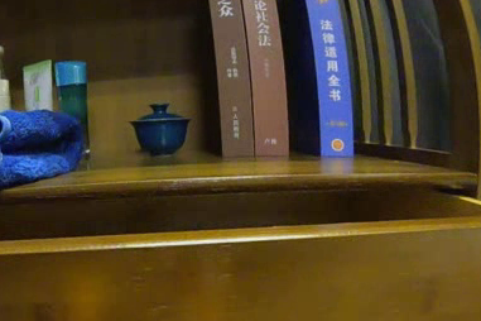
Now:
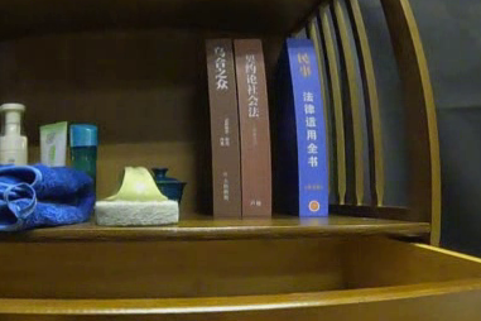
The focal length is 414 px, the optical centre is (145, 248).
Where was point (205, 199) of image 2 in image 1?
[212, 136]
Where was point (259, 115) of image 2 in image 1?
[271, 44]
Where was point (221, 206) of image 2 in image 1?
[231, 145]
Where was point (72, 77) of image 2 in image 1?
[57, 14]
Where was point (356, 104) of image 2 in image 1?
[381, 34]
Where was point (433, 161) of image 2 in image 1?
[479, 103]
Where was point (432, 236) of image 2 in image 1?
[479, 190]
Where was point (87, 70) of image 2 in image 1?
[74, 4]
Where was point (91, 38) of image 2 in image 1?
out of view
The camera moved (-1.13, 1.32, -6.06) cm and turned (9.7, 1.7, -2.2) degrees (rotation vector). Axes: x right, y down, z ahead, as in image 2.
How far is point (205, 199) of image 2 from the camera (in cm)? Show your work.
Match in image 1: (212, 136)
Lens distortion: too large to triangulate
Depth ~ 66.4 cm
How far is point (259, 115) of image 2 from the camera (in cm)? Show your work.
Match in image 1: (271, 44)
Lens distortion: too large to triangulate
Depth ~ 48.5 cm
